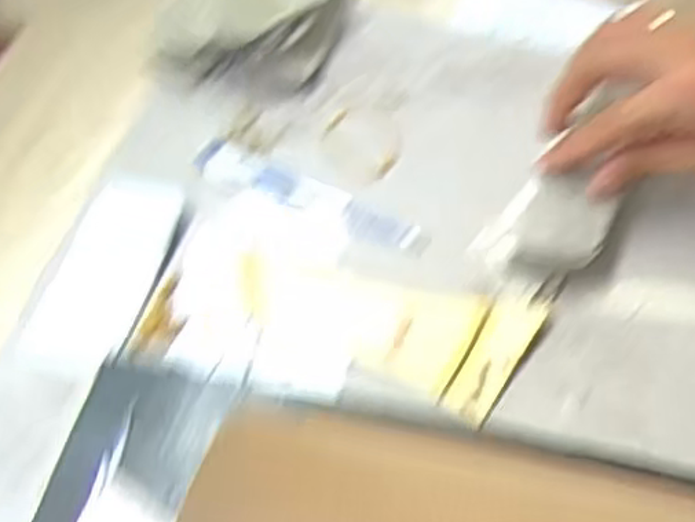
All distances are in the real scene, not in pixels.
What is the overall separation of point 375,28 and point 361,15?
0.011m

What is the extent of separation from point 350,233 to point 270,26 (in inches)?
5.10

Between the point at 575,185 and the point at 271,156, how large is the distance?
0.169m

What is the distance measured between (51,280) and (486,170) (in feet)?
0.779

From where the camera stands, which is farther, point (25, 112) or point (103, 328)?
point (25, 112)

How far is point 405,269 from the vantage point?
0.448 metres

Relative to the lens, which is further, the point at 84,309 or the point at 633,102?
the point at 84,309

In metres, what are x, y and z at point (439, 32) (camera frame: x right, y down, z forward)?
(0.057, -0.141, 0.522)

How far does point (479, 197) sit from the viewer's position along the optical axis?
45.4cm

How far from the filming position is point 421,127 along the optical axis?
48.7 cm

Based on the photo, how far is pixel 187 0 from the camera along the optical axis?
518mm

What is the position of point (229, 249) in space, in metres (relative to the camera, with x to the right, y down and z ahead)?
(-0.062, -0.006, 0.452)

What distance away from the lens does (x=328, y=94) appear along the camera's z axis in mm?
501

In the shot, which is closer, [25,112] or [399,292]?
[399,292]

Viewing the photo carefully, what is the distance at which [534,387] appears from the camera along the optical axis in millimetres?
412

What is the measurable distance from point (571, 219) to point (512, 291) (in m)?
0.046

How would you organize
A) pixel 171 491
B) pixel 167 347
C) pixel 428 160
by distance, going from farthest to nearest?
pixel 428 160 → pixel 167 347 → pixel 171 491

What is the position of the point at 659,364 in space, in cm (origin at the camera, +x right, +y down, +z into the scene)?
(15.3, 5.1, 41.4)

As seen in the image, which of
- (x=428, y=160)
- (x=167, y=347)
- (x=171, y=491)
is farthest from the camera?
(x=428, y=160)

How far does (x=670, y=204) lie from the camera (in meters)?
0.451

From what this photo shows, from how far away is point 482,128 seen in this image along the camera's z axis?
0.475 metres

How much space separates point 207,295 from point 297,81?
0.474 ft

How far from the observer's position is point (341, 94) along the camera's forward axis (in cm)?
49.8
